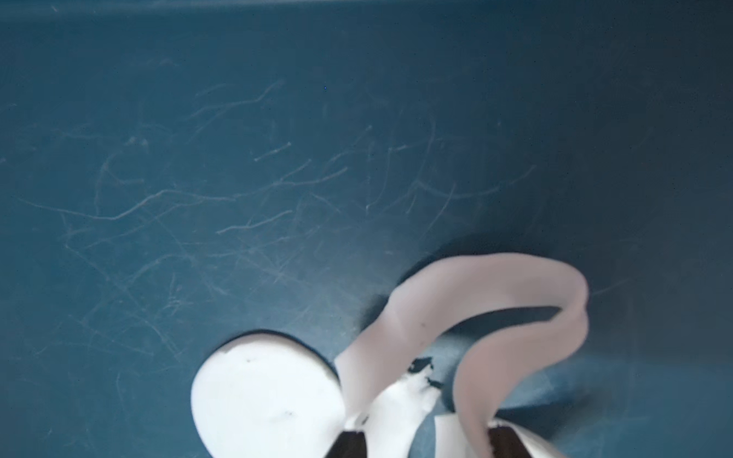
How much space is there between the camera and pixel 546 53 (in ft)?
0.333

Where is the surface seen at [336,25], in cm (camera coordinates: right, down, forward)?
(-0.8, -5.7, 11.7)

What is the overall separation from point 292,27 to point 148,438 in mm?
164

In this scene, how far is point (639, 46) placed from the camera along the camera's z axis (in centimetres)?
9.4

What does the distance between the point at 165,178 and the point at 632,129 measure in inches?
6.04

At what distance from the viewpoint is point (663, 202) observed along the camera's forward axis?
0.321ft

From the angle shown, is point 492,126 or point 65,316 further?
point 65,316

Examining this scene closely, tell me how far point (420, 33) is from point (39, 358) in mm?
197

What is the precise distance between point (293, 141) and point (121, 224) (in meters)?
0.075

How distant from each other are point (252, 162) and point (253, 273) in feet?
0.119

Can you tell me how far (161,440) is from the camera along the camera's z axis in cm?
16.6

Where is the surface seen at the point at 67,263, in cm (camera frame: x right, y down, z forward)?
(-11.4, 1.3, 16.2)

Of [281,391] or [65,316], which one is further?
[65,316]

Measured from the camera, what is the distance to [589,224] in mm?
104

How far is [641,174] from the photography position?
9.8 centimetres

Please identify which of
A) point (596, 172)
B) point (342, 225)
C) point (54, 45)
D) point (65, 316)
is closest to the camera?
point (596, 172)

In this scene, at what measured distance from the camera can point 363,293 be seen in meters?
0.128

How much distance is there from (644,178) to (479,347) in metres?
0.069

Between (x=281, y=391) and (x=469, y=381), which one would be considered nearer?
(x=469, y=381)

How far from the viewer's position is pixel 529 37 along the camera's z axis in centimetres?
10.2

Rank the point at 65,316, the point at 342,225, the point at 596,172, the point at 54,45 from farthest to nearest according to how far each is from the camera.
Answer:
the point at 65,316 > the point at 54,45 > the point at 342,225 > the point at 596,172

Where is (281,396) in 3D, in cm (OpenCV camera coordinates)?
(-3.1, 5.9, 14.0)

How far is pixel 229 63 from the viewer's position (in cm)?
12.9
